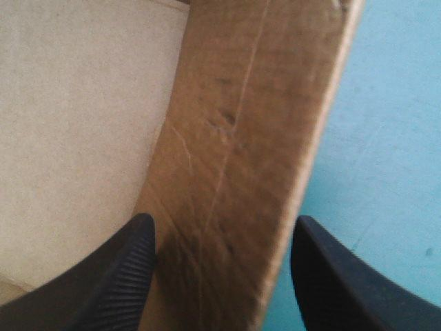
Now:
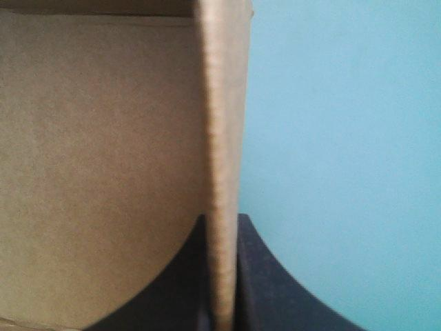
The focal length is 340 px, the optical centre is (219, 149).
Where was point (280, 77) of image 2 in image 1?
out of view
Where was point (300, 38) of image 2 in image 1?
out of view
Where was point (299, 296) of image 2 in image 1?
on the gripper
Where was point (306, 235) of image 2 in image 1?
out of view
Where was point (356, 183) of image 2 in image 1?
out of view
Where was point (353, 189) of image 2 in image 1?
out of view
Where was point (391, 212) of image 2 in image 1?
out of view
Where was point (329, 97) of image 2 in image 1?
out of view
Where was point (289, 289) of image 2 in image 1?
on the gripper
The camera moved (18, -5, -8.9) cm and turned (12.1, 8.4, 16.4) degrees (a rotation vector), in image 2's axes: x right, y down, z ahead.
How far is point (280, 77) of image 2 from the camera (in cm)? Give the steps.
Match in image 1: out of view, so can't triangulate
Estimated depth ≈ 29.7 cm
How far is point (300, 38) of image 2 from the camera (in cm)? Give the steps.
Match in image 1: out of view, so can't triangulate
Estimated depth ≈ 30.3 cm
